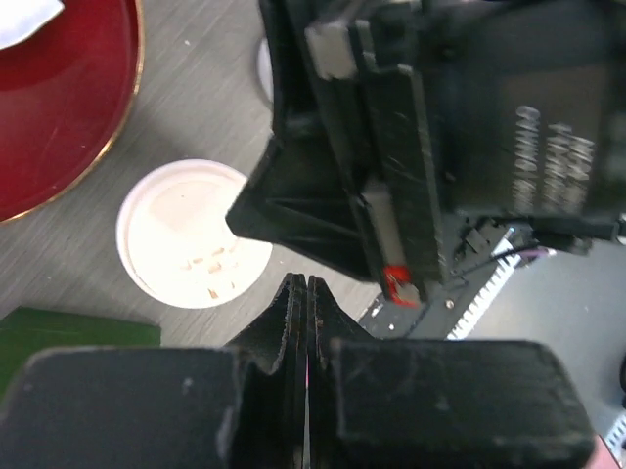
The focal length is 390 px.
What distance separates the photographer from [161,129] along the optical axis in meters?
0.32

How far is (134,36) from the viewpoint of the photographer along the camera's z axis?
0.942ft

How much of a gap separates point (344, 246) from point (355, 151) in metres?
0.06

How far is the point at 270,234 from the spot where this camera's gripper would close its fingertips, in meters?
0.03

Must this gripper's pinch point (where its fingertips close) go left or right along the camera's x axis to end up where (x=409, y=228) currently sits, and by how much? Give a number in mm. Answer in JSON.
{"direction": "right", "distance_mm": 28}

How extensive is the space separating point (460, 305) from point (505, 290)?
6.9cm

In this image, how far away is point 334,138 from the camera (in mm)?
96

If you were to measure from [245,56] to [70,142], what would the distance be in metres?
0.16

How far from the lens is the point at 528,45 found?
0.08 meters

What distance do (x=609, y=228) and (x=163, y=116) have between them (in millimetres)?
370

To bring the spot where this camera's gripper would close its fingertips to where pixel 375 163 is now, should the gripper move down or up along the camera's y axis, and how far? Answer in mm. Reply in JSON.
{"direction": "up", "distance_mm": 37}

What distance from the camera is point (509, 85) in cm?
8.0

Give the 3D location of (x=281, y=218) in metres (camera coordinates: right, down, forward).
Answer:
(-0.013, -0.008, 0.159)

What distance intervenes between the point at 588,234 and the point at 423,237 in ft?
0.93

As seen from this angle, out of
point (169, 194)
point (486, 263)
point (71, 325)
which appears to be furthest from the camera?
point (486, 263)

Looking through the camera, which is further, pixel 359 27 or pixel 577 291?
pixel 577 291

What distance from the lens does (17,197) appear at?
11.20 inches

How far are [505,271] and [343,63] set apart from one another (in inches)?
17.89

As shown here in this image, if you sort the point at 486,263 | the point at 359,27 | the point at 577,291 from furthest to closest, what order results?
the point at 577,291, the point at 486,263, the point at 359,27

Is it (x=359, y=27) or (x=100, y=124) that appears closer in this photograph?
(x=359, y=27)

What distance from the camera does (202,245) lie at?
0.741ft

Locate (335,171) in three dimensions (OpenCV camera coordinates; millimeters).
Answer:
(7, -22, 128)

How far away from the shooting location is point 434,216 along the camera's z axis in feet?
0.31

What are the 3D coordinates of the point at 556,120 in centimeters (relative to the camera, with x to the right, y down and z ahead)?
(5.0, -2.4, 7.8)

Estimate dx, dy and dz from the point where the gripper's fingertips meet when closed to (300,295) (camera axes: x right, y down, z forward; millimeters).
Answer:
(-1, 0, -30)

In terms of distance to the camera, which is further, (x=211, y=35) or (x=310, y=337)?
(x=211, y=35)

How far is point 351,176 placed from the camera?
10.4 cm
